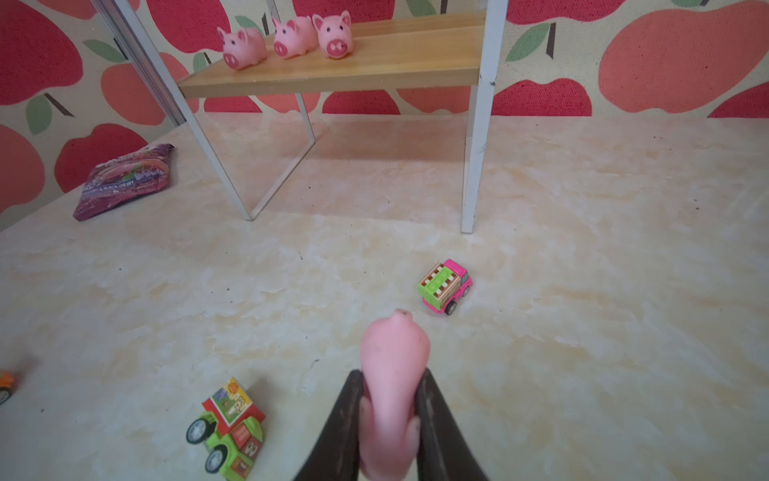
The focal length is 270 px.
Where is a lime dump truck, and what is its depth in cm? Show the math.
Location: (447, 283)
Edges: (428, 307), (460, 265)
Size in pixels = √((460 - 428)² + (307 - 265)²) = 53 px
Physical size ≈ 4.4 cm
Depth = focal length × physical size / size in pixels = 270 × 4.4 / 53 = 22.4 cm
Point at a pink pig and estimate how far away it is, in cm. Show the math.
Location: (335, 34)
Edges: (318, 37), (351, 33)
Size in pixels = √((351 - 318)² + (37 - 33)²) = 33 px
Physical size ≈ 2.9 cm
Depth = focal length × physical size / size in pixels = 270 × 2.9 / 33 = 23.7 cm
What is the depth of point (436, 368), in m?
0.211
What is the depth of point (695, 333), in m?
0.205
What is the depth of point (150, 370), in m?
0.238
